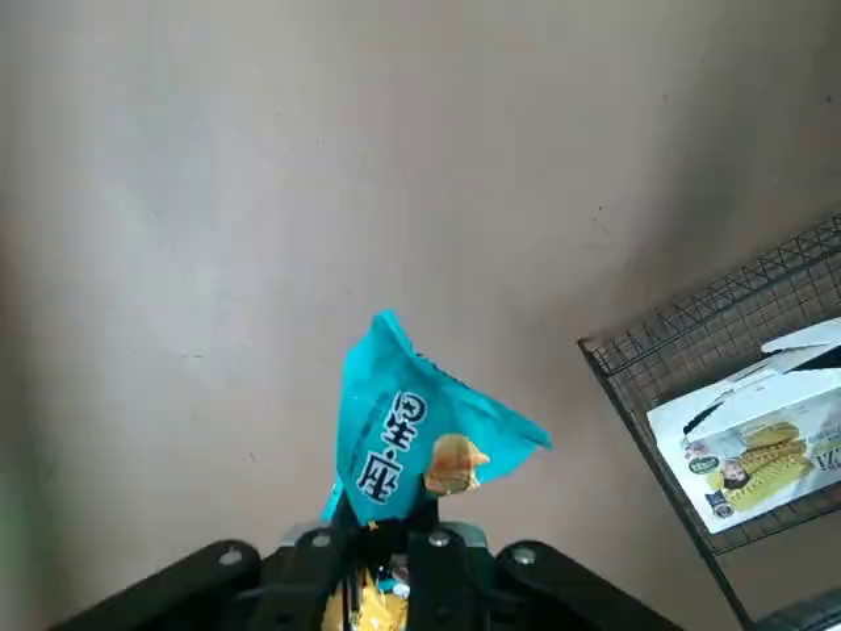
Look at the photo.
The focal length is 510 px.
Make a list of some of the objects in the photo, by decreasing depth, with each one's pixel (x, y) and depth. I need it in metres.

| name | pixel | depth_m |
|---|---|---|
| black wire basket | [689, 342] | 0.384 |
| white cardboard box | [766, 435] | 0.339 |

